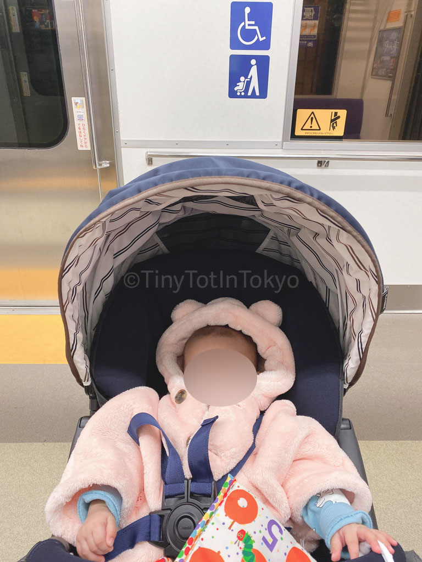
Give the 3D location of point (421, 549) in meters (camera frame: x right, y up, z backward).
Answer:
(0.62, -0.79, -1.16)

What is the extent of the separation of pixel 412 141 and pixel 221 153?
0.95 meters

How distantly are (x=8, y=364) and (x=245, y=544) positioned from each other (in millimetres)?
1663

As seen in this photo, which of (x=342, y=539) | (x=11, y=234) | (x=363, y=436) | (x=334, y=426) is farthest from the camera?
(x=11, y=234)

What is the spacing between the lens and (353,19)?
1727mm

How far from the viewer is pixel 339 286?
92 centimetres

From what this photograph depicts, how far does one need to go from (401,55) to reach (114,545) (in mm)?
2149

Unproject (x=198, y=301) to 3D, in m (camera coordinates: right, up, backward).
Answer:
(-0.04, -0.06, -1.14)

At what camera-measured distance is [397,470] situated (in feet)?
4.64

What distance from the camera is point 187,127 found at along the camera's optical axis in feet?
6.23

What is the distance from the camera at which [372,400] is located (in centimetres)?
173

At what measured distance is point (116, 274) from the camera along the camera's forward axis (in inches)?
40.9

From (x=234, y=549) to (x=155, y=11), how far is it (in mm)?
1940

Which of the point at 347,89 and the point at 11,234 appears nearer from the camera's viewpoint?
the point at 347,89

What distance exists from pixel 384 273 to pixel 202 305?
1531mm

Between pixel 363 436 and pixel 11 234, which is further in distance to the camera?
pixel 11 234

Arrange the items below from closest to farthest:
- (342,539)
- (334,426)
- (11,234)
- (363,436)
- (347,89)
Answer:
(342,539), (334,426), (363,436), (347,89), (11,234)

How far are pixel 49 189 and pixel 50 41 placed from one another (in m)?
0.69

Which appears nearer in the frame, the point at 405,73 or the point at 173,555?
the point at 173,555

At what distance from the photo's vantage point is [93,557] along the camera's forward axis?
679mm

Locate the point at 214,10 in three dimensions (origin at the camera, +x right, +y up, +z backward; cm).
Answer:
(2, 117, -170)

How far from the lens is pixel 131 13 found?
170 centimetres

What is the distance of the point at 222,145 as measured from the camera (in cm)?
193
